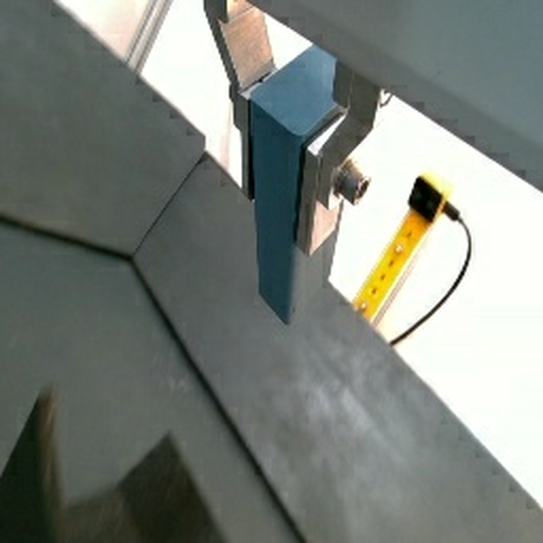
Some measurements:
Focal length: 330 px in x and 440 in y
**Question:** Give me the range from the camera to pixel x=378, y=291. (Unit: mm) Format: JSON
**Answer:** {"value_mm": 488}

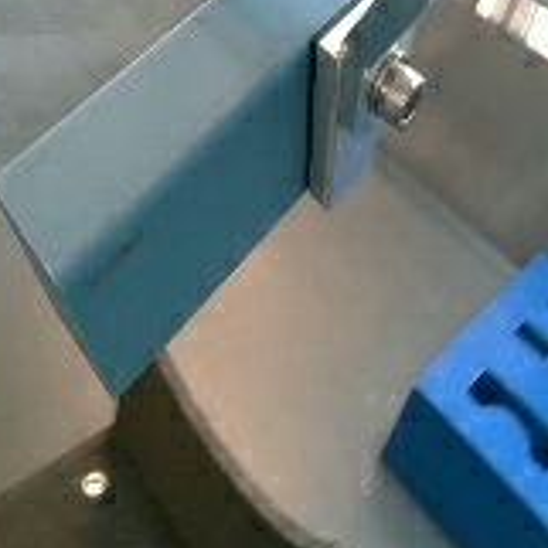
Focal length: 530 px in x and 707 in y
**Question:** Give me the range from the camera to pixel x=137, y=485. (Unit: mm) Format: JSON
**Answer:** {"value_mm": 261}

